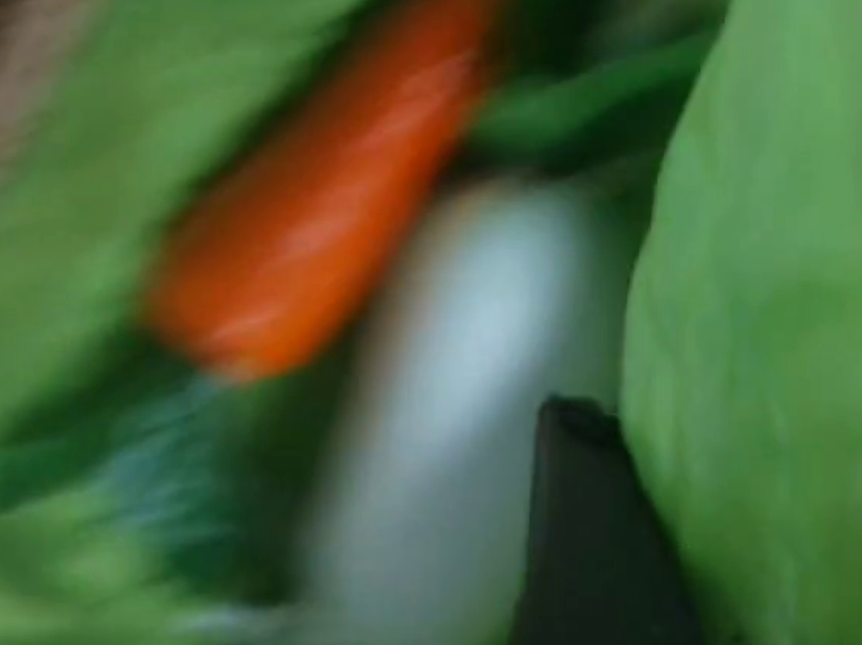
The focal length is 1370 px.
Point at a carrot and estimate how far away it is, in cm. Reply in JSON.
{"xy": [344, 189], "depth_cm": 27.9}
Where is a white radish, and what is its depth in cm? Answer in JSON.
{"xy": [449, 420], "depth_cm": 29.4}
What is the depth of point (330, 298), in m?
0.290
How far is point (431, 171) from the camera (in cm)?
28.8
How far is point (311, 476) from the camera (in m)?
0.323
